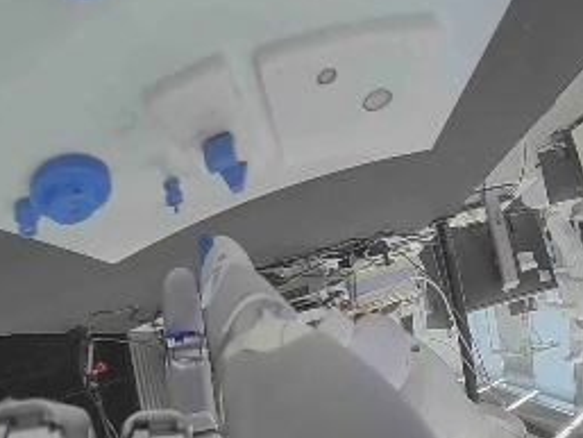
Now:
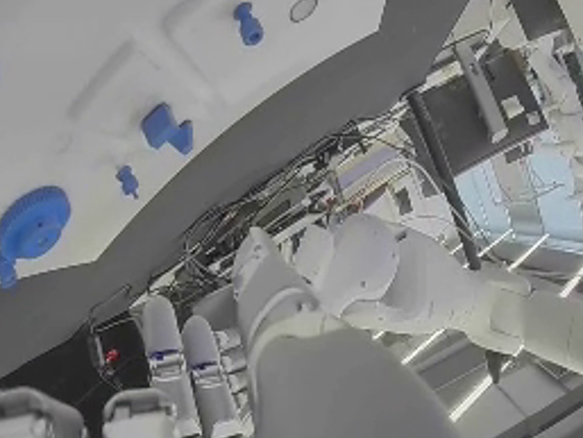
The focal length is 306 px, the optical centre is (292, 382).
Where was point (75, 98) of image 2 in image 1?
[156, 82]
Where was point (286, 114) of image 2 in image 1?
[330, 200]
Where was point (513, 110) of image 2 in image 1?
[527, 264]
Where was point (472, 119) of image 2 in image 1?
[488, 264]
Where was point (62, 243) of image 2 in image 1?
[90, 224]
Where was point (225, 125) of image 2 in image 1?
[274, 186]
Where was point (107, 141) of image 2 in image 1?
[167, 144]
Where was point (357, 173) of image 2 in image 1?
[374, 284]
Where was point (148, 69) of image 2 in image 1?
[229, 90]
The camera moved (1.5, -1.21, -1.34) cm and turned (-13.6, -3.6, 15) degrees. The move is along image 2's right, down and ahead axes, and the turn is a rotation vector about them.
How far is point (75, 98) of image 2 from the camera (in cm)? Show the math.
In image 1: (156, 82)
Lens distortion: too large to triangulate
Depth: about 11.5 cm
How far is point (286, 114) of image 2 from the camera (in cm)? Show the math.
In image 1: (330, 200)
Lens distortion: too large to triangulate
Depth: about 32.5 cm
